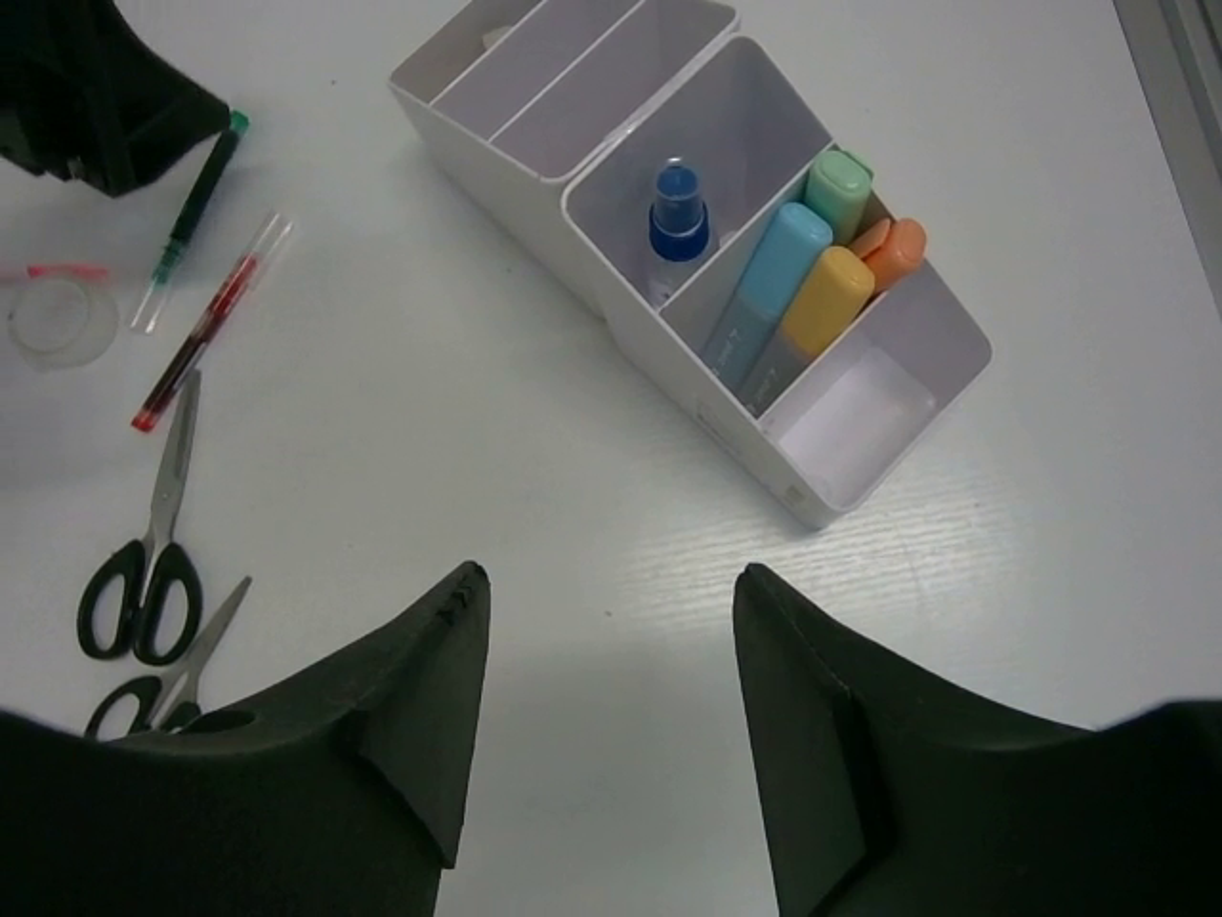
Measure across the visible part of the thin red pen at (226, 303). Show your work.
Physical size ≈ 14.0 cm
Edges: (142, 430), (284, 217)
Size in pixels = sqrt((284 - 142)^2 + (430 - 217)^2) = 256 px
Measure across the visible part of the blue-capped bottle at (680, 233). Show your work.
Physical size ≈ 2.5 cm
Edges: (649, 233), (712, 235)
Size in pixels = sqrt((712 - 649)^2 + (235 - 233)^2) = 63 px
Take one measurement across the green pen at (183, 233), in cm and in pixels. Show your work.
Physical size ≈ 13.9 cm
Edges: (139, 329), (240, 111)
Size in pixels = sqrt((240 - 139)^2 + (329 - 111)^2) = 240 px
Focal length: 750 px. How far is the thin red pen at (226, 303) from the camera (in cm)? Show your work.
Depth = focal length * physical size / size in pixels = 750 * 14.0 / 256 = 41.0 cm
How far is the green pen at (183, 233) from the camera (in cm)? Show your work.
Depth = focal length * physical size / size in pixels = 750 * 13.9 / 240 = 43.4 cm
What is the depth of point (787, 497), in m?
0.33
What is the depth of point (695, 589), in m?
0.36
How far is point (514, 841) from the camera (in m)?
0.34
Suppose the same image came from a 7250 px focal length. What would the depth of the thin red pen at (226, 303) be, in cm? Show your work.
Depth = focal length * physical size / size in pixels = 7250 * 14.0 / 256 = 396.5 cm
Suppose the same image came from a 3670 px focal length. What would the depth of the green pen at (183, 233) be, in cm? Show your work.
Depth = focal length * physical size / size in pixels = 3670 * 13.9 / 240 = 212.6 cm
